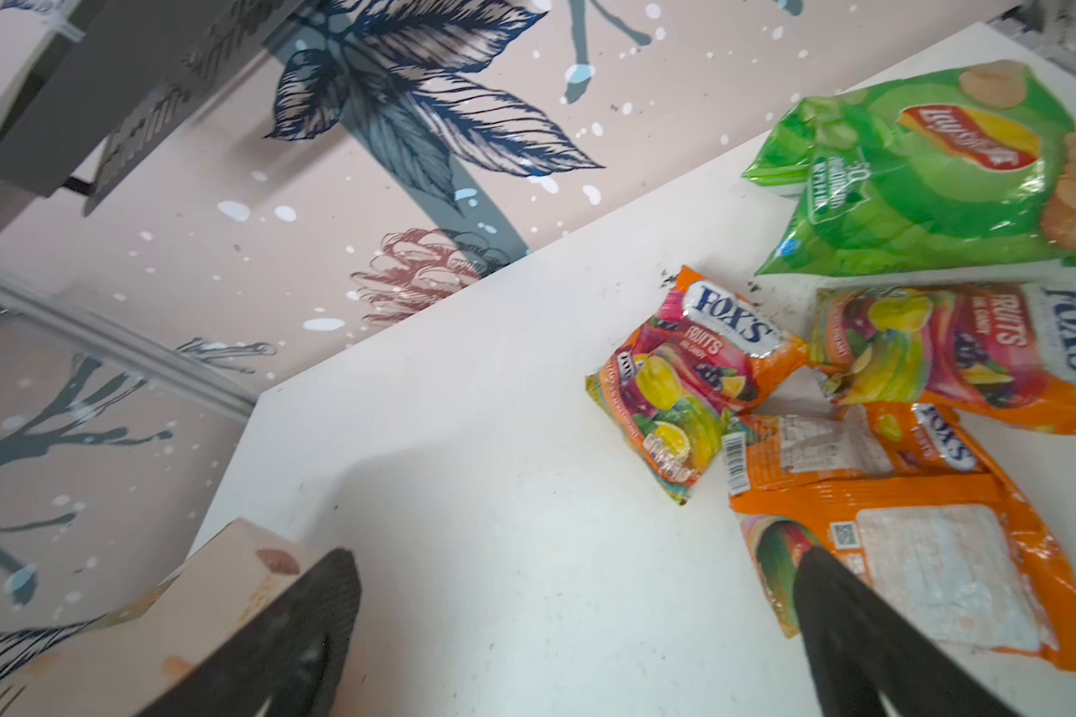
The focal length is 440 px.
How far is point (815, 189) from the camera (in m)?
0.285
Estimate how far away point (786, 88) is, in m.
0.470
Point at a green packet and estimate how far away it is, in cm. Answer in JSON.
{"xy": [931, 167], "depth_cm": 26.0}
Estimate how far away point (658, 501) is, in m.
0.331
